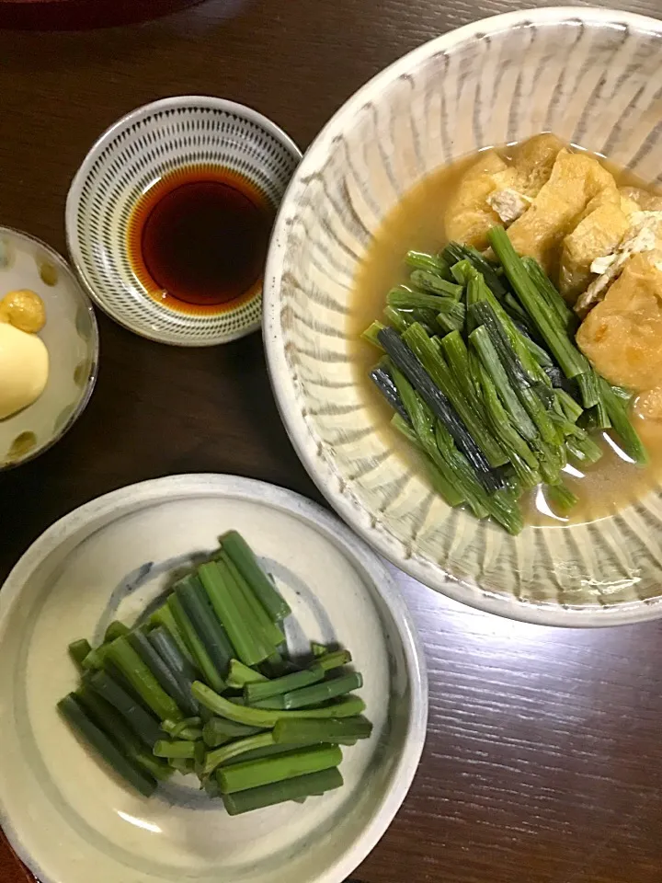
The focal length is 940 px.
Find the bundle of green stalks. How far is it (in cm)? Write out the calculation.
Pixel: (218, 693)
Opposite edges: (72, 658), (370, 727)
Apparent span = √((370 − 72)² + (727 − 658)²) = 306 px
True span ≈ 12.0 cm
Depth = focal length × true span / apparent span = 940 × 12.0 / 306 = 36.9 cm
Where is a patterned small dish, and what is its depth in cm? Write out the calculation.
Pixel: (143, 169)
Opposite edges: (119, 322), (213, 97)
Apparent span = √((213 − 119)² + (322 − 97)²) = 244 px
True span ≈ 9.6 cm
Depth = focal length × true span / apparent span = 940 × 9.6 / 244 = 37.0 cm
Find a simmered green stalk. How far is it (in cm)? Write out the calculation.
Pixel: (266, 714)
Opposite edges: (194, 695), (361, 712)
Apparent span = √((361 − 194)² + (712 − 695)²) = 168 px
True span ≈ 6.4 cm
Depth = focal length × true span / apparent span = 940 × 6.4 / 168 = 35.8 cm
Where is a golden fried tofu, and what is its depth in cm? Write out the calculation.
Pixel: (559, 206)
Opposite edges: (526, 254), (593, 157)
Apparent span = √((593 − 526)² + (254 − 157)²) = 118 px
True span ≈ 4.4 cm
Depth = focal length × true span / apparent span = 940 × 4.4 / 118 = 35.1 cm
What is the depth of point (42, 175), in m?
0.377
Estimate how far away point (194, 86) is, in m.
0.381
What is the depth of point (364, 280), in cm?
36.6
